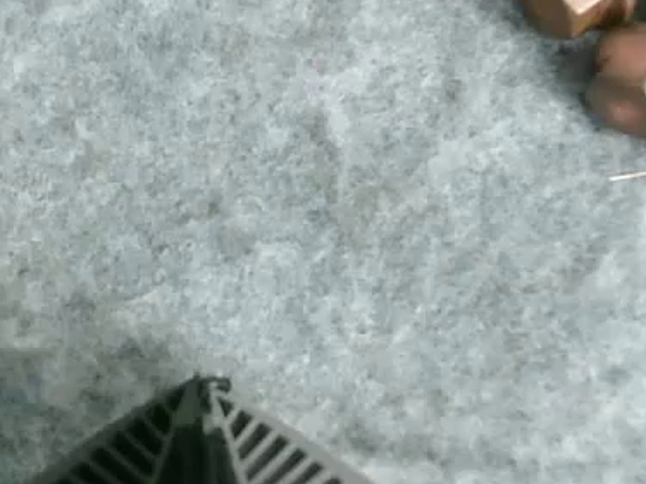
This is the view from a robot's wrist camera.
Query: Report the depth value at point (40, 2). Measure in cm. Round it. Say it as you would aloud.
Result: Fourteen centimetres
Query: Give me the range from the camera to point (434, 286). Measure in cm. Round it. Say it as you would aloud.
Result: Fourteen centimetres
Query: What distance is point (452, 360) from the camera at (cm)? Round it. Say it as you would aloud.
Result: Thirteen centimetres
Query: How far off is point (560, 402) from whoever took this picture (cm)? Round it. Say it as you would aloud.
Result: Thirteen centimetres
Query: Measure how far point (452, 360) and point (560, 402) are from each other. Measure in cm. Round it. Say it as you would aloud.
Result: Two centimetres
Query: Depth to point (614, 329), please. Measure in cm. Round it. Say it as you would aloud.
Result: Thirteen centimetres
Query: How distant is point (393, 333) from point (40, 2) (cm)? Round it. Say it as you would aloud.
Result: Nine centimetres
